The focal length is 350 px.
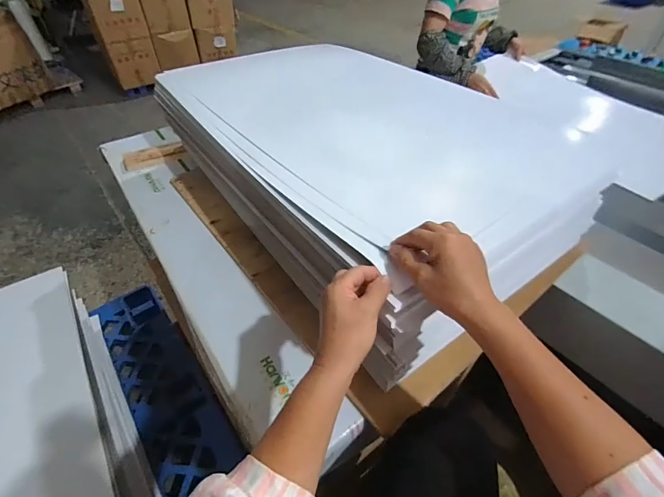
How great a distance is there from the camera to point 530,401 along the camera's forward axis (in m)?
0.30

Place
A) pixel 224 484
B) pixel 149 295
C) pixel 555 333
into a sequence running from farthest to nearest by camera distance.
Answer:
pixel 149 295, pixel 555 333, pixel 224 484

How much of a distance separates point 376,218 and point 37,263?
6.373 feet

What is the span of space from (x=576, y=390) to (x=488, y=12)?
150.2 centimetres

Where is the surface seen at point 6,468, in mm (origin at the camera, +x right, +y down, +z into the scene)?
(-865, 586, 937)

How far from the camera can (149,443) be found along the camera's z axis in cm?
108.8

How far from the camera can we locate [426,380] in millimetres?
537

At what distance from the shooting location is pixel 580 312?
2.083ft

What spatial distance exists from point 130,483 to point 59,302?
56.0 cm

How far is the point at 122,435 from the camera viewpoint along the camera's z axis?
93.8 centimetres

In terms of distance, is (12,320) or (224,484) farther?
(12,320)

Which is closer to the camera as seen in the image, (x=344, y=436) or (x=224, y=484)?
(x=224, y=484)

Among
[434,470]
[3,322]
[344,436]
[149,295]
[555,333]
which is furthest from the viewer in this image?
[149,295]

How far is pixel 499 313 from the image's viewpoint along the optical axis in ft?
1.06

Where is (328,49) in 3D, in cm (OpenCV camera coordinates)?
(-0.8, -49.8, 88.1)

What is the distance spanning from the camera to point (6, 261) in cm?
173.8

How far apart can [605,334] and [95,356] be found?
1290 millimetres

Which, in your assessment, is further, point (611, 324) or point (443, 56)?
point (443, 56)

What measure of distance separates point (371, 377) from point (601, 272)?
1.597 feet

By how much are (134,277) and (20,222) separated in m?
0.82

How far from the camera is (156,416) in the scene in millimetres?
1164

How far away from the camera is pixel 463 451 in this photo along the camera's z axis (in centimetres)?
41.8

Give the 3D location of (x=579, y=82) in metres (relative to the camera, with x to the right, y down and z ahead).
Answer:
(0.970, -0.653, 1.382)
